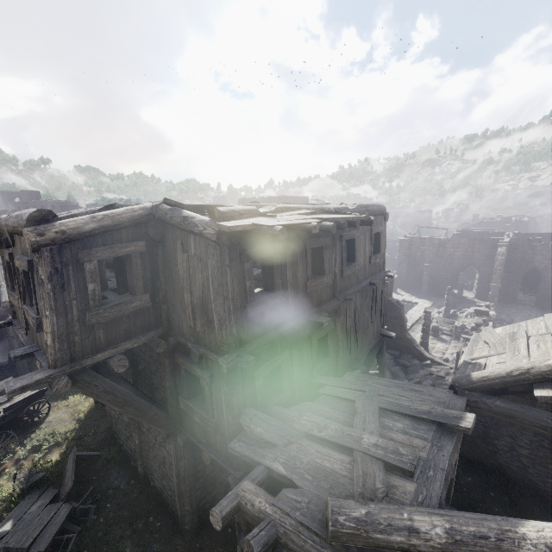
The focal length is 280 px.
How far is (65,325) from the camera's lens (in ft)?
17.6

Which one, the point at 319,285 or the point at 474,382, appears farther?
the point at 319,285

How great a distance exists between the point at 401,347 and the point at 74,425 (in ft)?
59.3

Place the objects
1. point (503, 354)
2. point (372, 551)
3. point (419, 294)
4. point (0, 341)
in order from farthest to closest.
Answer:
point (419, 294), point (0, 341), point (503, 354), point (372, 551)

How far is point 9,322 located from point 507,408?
12.9 m

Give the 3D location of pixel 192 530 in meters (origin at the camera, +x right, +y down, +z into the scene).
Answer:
(-2.38, 7.29, 7.89)

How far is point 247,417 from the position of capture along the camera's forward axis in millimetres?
5785

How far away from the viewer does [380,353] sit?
13.3m

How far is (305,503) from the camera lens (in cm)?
406

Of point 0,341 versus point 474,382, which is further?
point 0,341

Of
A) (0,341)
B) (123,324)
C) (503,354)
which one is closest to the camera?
(123,324)

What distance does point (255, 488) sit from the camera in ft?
14.7

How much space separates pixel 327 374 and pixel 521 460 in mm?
7971

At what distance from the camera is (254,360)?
18.5 feet

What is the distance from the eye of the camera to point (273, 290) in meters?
6.64

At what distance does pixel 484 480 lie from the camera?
33.8ft

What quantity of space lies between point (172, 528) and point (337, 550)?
7.28 m

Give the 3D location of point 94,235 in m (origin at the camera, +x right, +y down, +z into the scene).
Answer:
(-3.72, -0.82, 5.66)

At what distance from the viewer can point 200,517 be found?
823 centimetres

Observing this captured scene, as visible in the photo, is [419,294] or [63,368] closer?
[63,368]

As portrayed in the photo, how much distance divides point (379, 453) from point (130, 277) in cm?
618

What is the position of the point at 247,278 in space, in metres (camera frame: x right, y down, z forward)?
(-0.62, 0.05, 5.88)

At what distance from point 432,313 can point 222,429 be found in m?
27.2
